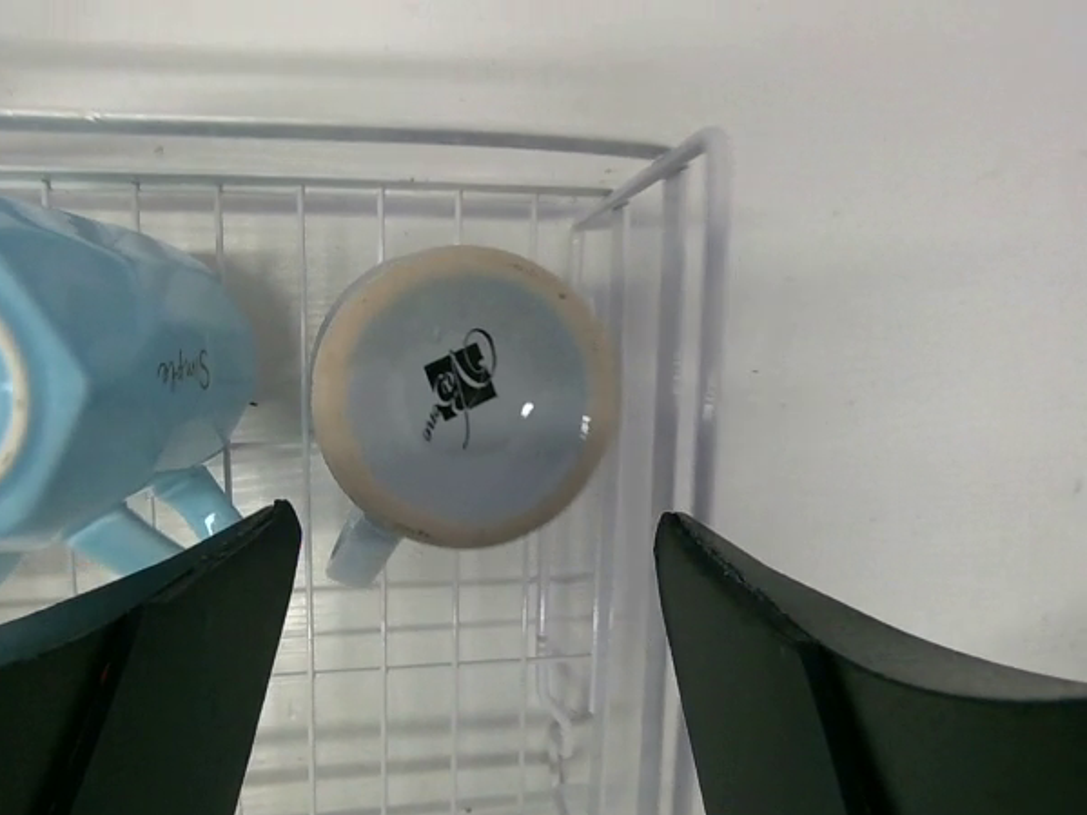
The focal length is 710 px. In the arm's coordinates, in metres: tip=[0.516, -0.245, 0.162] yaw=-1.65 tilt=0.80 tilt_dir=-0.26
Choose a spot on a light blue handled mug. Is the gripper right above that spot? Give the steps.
Light blue handled mug: at (93, 354)
Going straight down, the gripper lands at: (470, 517)
Gap right in the picture ≈ -0.072 m
Gap up in the picture ≈ 0.034 m
Picture right, in the arm's axes = (cos(yaw), sin(yaw)) = (cos(-1.65), sin(-1.65)) = (-0.079, -0.997)
Picture up, in the arm's axes = (-sin(yaw), cos(yaw)) = (0.997, -0.079)
Move = gap right × picture right + gap up × picture up = -0.072 × (-0.079, -0.997) + 0.034 × (0.997, -0.079) = (0.040, 0.069) m
Goal = tip + move = (0.516, -0.245) + (0.040, 0.069) = (0.556, -0.176) m
Distance to move = √(0.040² + 0.069²) = 0.080 m
Lined up (within 0.02 m)? 0.080 ≥ 0.02, so no
